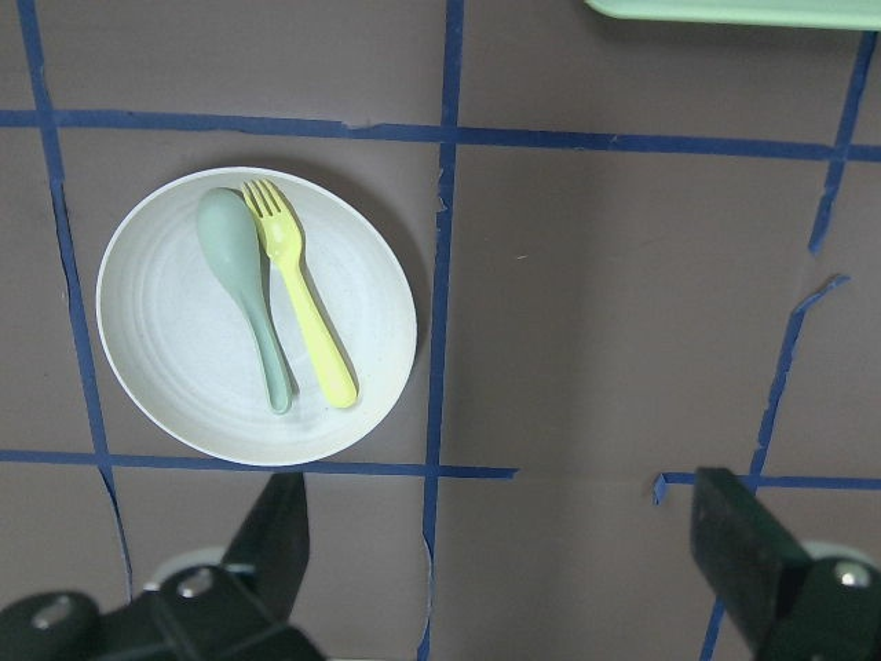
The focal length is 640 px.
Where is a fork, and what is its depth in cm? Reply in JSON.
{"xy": [280, 233], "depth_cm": 39.8}
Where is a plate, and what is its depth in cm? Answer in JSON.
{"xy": [175, 336], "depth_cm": 43.0}
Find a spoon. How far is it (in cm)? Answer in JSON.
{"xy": [225, 223], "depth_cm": 38.4}
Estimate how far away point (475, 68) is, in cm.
37.4
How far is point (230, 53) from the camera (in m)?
0.371
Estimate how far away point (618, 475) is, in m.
0.477
